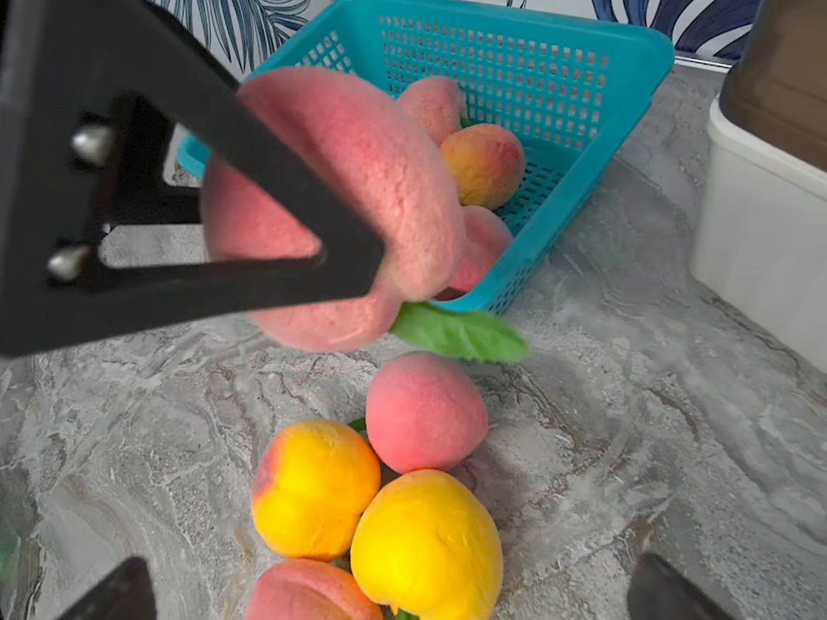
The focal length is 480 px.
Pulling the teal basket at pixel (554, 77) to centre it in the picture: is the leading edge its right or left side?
left
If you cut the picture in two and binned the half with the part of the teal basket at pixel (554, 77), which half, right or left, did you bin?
right
